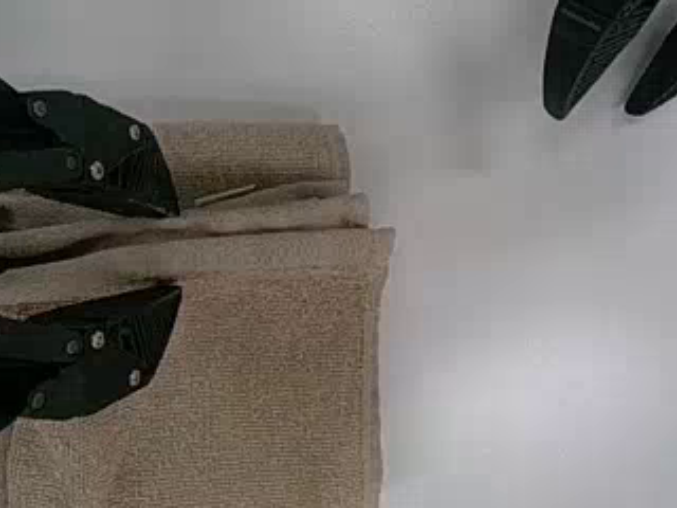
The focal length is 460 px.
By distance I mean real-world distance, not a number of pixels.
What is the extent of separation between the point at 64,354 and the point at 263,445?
11.3 centimetres

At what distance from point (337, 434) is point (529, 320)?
14.6 cm

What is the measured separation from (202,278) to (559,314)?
0.731 feet

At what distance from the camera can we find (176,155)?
0.704 ft

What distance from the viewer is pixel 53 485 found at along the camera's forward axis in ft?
0.684

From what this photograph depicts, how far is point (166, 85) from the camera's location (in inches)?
8.57

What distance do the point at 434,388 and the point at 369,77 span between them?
0.608ft

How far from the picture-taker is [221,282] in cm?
21.2

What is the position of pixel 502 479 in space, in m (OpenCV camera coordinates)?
(0.110, 0.152, 0.308)

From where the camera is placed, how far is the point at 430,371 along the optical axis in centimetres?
28.0

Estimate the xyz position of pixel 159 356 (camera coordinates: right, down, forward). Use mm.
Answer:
(-70, 40, 178)

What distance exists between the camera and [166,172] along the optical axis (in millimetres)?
185

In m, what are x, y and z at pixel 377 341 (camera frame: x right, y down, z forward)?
(0.019, 0.044, 0.231)

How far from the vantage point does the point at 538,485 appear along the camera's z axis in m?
0.316

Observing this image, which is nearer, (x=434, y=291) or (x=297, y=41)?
(x=297, y=41)

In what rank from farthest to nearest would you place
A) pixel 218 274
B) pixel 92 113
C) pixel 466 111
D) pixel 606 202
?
pixel 606 202
pixel 466 111
pixel 218 274
pixel 92 113

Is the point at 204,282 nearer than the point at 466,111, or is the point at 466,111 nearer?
the point at 204,282

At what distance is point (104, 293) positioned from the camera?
19.9 cm

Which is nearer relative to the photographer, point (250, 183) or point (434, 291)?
point (250, 183)

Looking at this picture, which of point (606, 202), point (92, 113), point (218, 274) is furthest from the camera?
point (606, 202)

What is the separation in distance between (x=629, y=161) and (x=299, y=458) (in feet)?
0.862

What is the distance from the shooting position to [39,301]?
0.643 feet
